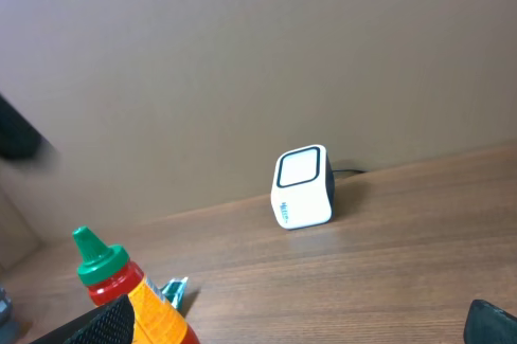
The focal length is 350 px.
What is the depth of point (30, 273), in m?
0.78
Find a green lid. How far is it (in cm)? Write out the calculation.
Location: (106, 258)
Edge pixels: (81, 228), (109, 276)
Size in the image = √((109 − 81)² + (276 − 228)²) = 56 px
True size ≈ 4.6 cm
Distance = focal length × true size ÷ size in the image = 350 × 4.6 ÷ 56 = 28.7 cm
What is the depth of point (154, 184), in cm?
77.0
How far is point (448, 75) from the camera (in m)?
0.53
